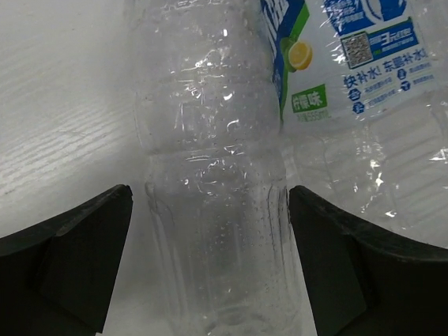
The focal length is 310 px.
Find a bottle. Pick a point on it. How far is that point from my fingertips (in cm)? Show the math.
Where the fingertips would meet: at (210, 192), depth ≈ 14.9 cm
Bottle: at (207, 104), depth ≈ 14.6 cm
Ahead = object depth - fingertip depth = 14.6 - 14.9 = -0.3 cm
Right of the fingertips ≈ -0.1 cm
Down from the fingertips ≈ -4.2 cm
Distance = √(ahead² + right² + down²) = √((-0.3)² + (-0.1)² + (-4.2)²) = 4.2 cm
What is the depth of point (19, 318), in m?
0.070
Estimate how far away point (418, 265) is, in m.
0.054
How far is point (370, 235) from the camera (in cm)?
8.5
